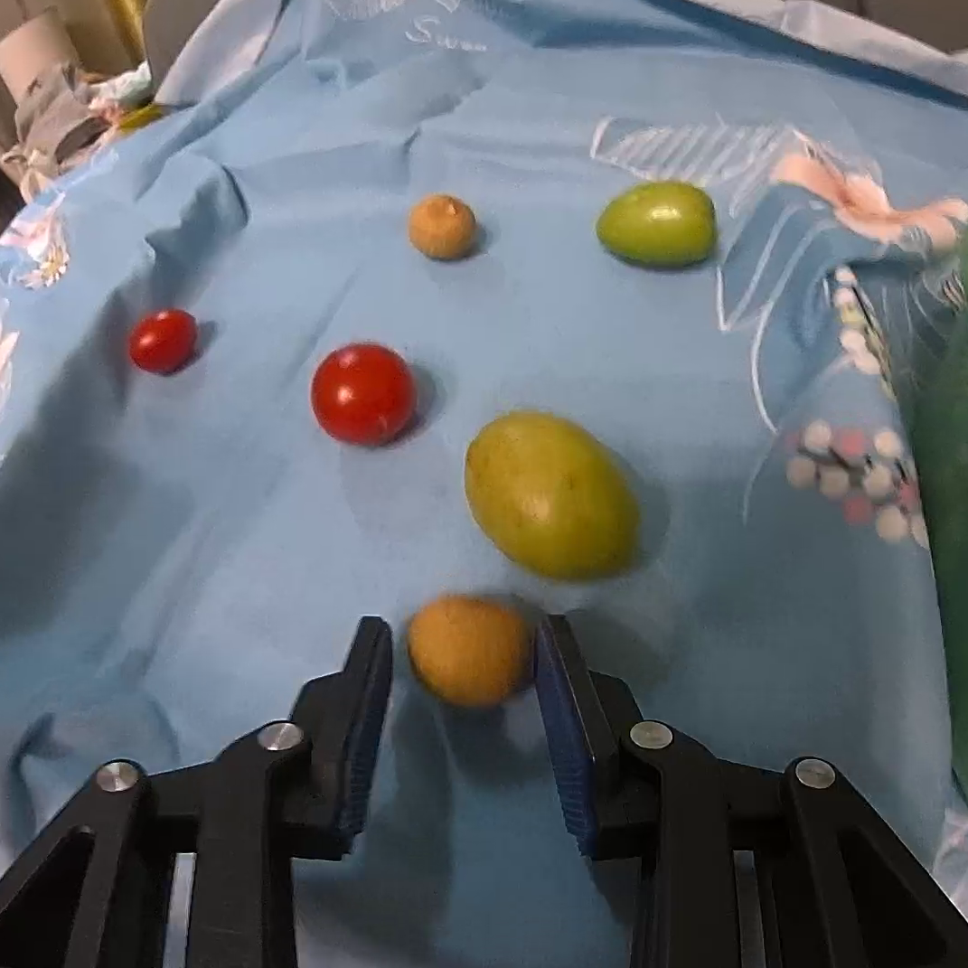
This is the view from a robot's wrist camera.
- Would the part of the cloth at (152, 555) survive a crop that discards the left half of the image?
(A) no (B) yes
- A
- After spinning the image a half circle, would the cloth at (152, 555) lie left or right of centre?
(A) right (B) left
- A
